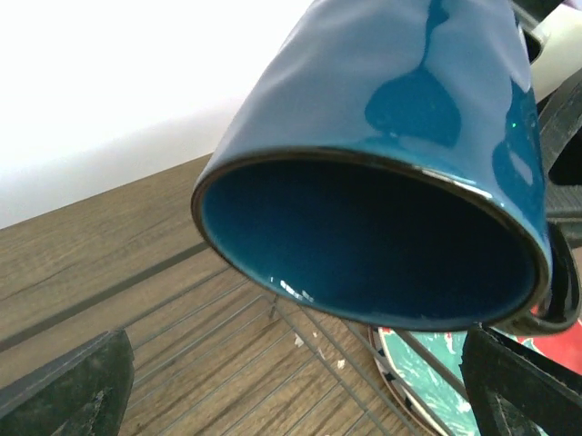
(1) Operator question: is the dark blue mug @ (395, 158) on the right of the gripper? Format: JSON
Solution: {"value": true}
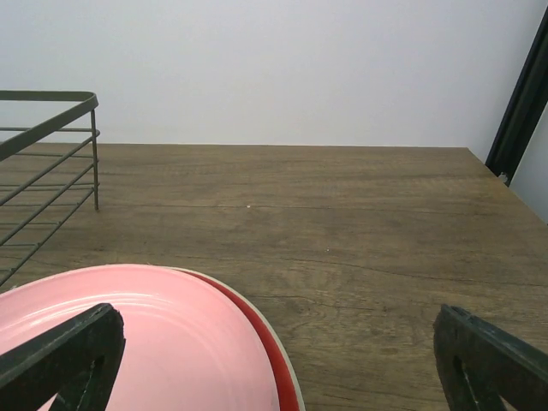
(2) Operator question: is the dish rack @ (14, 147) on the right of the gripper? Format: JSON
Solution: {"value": false}
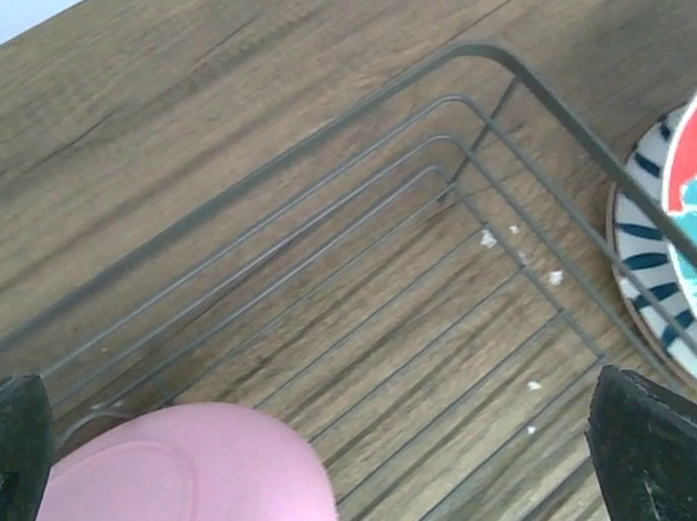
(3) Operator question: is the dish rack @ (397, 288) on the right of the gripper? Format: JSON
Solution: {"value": true}
